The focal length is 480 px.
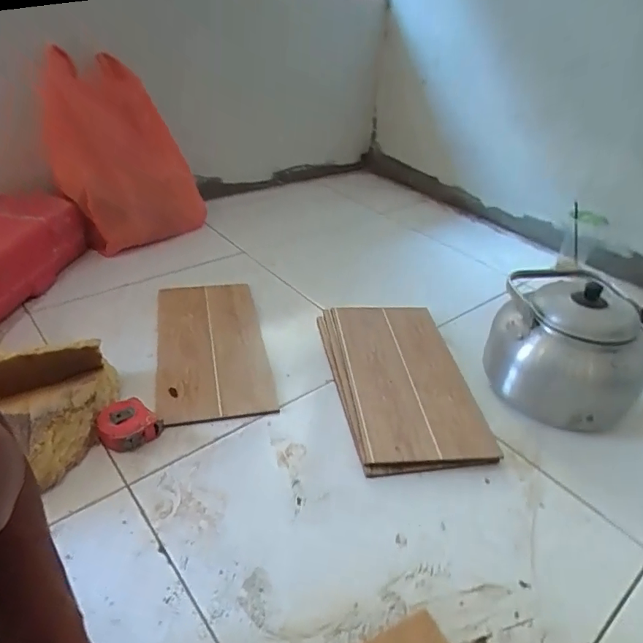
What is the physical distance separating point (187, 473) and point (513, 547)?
44.3 centimetres

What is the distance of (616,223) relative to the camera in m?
1.27

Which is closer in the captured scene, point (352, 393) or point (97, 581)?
point (97, 581)

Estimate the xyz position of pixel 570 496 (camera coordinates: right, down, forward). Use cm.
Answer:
(36.1, 25.4, 70.4)

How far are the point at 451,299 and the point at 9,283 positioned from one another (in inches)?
47.08

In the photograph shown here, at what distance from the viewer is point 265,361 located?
929 millimetres

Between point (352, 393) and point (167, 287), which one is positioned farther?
point (167, 287)

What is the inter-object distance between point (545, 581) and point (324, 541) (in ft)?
0.90

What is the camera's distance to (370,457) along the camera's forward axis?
698mm

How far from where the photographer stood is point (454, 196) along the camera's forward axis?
5.131 feet

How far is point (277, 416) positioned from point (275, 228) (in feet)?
2.92

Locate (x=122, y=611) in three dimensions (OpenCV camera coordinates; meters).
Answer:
(-0.218, 0.318, 0.532)

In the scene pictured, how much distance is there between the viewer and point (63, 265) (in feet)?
3.56

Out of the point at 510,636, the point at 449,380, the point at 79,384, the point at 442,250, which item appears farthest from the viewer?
the point at 442,250

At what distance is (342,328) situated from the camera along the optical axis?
96.5 centimetres

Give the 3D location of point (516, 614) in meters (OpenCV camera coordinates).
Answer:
(0.225, 0.337, 0.559)

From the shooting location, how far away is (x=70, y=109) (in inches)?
44.15

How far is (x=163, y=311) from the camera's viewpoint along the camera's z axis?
1011 millimetres

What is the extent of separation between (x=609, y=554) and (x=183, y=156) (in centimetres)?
126.3

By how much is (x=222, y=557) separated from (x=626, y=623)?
0.48 m

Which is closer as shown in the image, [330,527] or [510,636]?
[510,636]

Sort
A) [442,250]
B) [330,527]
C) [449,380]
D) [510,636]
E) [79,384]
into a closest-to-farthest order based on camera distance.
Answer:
1. [510,636]
2. [330,527]
3. [79,384]
4. [449,380]
5. [442,250]

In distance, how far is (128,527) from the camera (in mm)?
608
